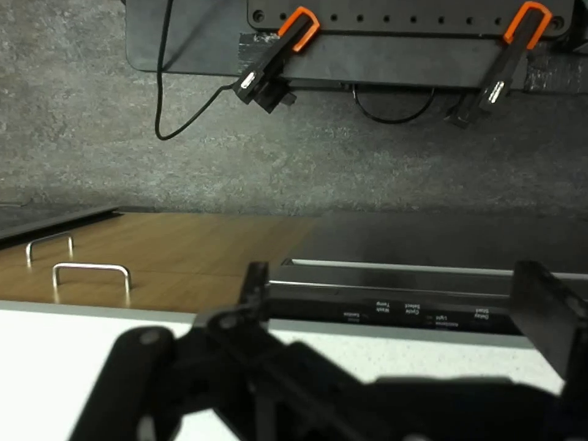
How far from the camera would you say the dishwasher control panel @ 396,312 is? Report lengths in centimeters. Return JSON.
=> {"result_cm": 46.3}
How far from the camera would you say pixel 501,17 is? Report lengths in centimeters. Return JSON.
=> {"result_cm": 40.6}
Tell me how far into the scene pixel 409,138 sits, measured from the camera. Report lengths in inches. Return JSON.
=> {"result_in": 48.8}
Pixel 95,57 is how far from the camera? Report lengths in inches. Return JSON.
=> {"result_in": 53.5}
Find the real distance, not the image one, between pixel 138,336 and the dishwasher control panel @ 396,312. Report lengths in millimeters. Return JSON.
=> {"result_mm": 390}
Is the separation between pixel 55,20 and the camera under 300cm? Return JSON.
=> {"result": true}
